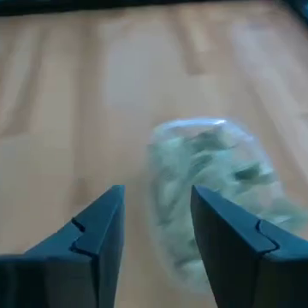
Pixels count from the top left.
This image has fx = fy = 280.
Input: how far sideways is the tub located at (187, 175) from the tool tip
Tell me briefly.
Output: Roughly 28 mm right.
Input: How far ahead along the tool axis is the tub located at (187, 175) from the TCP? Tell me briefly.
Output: 101 mm forward.
